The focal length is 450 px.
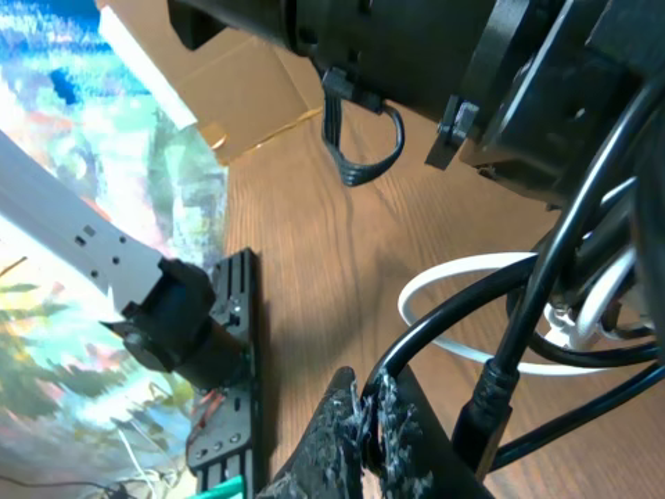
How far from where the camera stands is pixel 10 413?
1277mm

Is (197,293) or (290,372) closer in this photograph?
(197,293)

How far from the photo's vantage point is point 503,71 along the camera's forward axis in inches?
3.59

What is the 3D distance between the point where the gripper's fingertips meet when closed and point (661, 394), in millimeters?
311

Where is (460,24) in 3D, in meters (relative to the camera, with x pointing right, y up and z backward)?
(0.027, 0.047, -0.092)

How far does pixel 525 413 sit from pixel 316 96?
72.8cm

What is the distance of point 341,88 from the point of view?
0.388 ft

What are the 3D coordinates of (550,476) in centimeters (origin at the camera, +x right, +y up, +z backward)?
(15.0, -15.6, -29.9)

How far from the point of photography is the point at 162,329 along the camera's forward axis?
39.2 cm

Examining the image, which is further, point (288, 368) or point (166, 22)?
point (166, 22)

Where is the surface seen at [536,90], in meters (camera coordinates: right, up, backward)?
(0.033, 0.025, -0.070)

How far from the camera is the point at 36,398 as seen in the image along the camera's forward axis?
1.264m

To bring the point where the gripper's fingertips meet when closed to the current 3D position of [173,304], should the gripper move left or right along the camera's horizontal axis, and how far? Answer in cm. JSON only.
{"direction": "left", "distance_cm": 14.2}

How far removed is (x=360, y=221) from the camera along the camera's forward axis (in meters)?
0.599

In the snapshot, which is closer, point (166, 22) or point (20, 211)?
point (20, 211)

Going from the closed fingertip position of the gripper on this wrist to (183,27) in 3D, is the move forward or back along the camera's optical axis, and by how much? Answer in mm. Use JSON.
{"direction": "forward", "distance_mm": 35}

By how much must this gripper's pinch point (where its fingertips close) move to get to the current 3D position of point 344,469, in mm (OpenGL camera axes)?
(-4, 6, 36)

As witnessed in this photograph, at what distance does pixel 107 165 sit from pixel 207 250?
286 millimetres

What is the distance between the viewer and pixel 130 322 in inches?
14.76

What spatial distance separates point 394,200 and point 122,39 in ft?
1.849

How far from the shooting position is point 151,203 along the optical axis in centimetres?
100.0

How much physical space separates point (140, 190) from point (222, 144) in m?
0.206

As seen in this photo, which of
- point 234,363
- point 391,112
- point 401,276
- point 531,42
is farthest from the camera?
point 401,276

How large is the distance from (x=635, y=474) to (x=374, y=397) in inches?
11.72

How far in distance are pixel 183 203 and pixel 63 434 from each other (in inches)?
34.23

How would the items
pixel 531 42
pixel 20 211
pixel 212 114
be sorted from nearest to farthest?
pixel 531 42
pixel 20 211
pixel 212 114

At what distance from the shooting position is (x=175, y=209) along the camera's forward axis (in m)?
1.021
